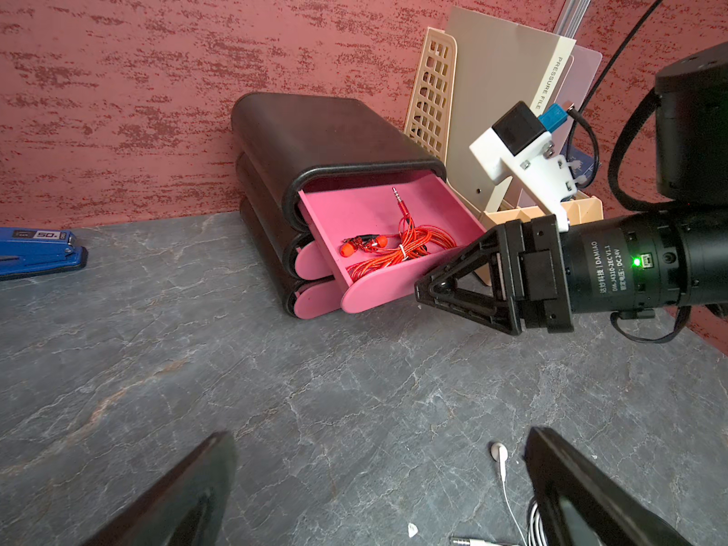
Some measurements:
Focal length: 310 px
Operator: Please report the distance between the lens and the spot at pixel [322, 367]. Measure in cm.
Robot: Its depth is about 34cm.
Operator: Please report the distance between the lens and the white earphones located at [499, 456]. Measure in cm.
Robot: Its depth is about 29cm.
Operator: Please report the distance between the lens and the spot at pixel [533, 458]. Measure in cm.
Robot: Its depth is about 9cm.
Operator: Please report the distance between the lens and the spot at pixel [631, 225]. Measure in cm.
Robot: Its depth is about 17cm.
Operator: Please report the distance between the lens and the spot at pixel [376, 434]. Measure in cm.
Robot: Its depth is about 30cm.
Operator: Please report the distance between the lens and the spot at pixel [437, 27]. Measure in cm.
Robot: Its depth is about 52cm.
